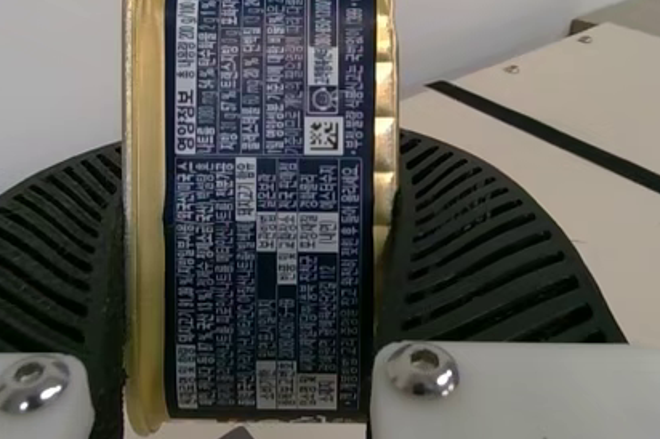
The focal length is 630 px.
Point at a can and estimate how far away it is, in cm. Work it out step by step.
Position in the image: (261, 60)
Endpoints: (124, 190), (394, 190)
Span in the image = 394 - 124 = 270 px
True span ≈ 4.5 cm
Distance from the camera = focal length × true span / span in the image = 630 × 4.5 / 270 = 10.5 cm
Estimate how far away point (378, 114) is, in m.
0.10
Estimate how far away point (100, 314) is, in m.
0.08
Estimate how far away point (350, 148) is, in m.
0.10
